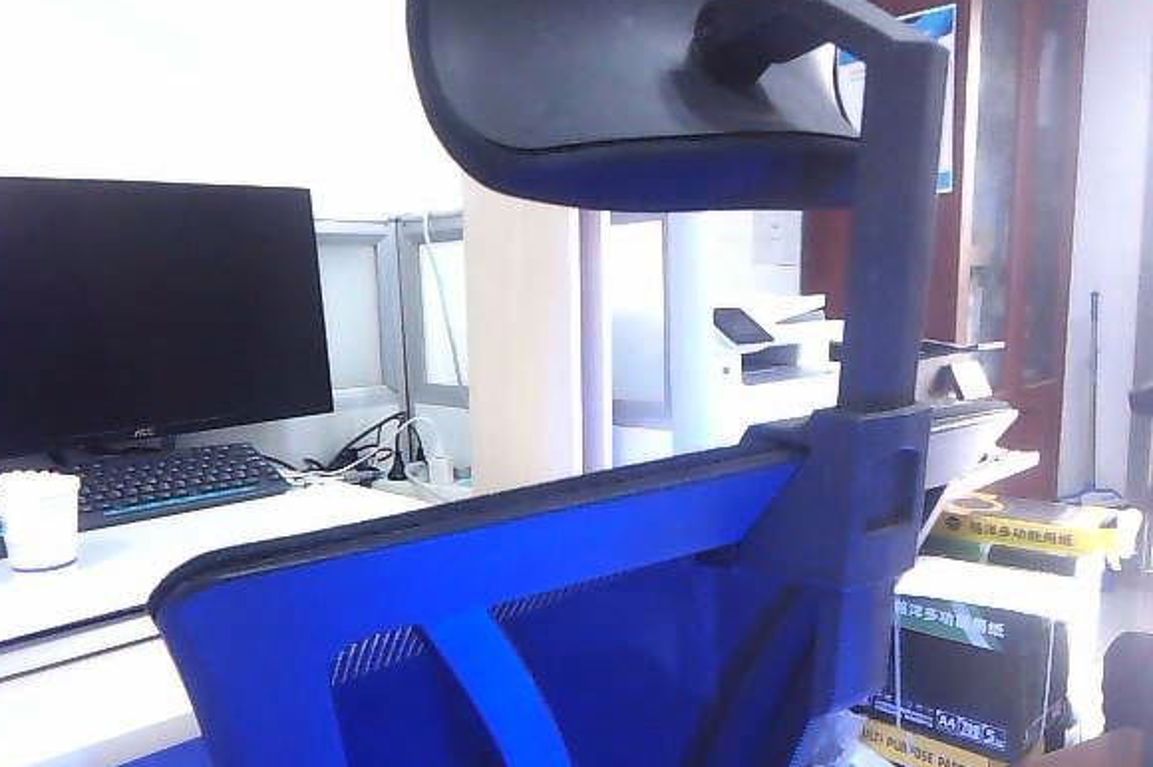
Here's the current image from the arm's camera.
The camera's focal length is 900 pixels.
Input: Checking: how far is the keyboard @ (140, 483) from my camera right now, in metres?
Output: 1.092
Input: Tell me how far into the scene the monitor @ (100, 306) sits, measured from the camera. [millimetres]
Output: 1128
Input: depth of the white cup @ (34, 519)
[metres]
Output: 0.854
